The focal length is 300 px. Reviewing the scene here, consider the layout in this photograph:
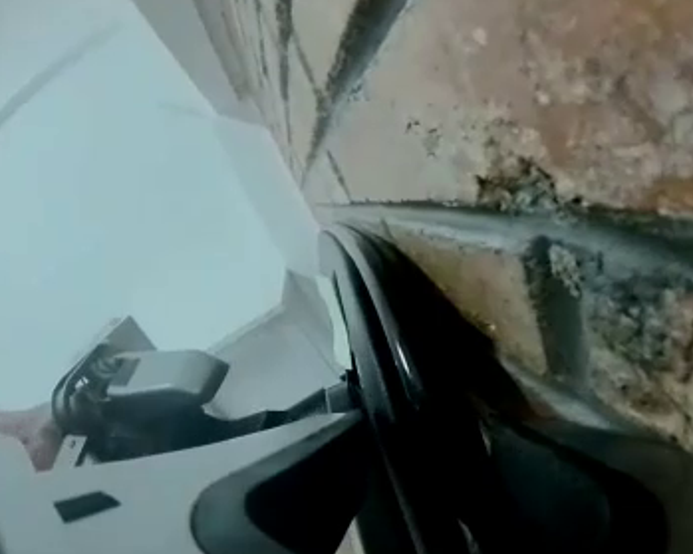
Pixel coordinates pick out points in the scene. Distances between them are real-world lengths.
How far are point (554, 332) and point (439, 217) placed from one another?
0.157 ft

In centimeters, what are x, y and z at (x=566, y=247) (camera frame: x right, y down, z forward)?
(3.8, -0.5, 4.3)

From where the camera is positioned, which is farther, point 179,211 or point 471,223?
point 179,211

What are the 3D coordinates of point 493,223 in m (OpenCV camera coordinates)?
(0.035, -0.013, 0.066)

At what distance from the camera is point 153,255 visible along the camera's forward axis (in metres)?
1.20

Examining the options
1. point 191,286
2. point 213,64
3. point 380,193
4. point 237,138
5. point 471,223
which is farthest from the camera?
point 191,286

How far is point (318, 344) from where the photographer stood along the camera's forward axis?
916 millimetres

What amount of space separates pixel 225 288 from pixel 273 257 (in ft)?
0.80

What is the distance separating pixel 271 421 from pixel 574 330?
0.16 m

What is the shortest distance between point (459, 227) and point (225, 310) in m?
1.31

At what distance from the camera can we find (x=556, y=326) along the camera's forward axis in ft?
0.18

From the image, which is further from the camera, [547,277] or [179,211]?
[179,211]

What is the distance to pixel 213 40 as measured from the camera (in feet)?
1.99

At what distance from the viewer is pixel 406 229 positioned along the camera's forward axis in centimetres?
11.1

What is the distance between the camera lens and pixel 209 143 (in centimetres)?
108.3

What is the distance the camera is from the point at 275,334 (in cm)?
86.9

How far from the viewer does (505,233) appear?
0.06 meters

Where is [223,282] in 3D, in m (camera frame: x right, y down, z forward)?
(-0.502, 0.025, 1.231)

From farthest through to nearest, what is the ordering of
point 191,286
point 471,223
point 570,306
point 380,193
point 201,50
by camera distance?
point 191,286 > point 201,50 > point 380,193 > point 471,223 > point 570,306

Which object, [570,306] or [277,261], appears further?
[277,261]

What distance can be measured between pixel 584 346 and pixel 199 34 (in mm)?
837

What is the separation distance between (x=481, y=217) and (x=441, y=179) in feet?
0.06

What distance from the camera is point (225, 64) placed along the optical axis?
0.74 meters
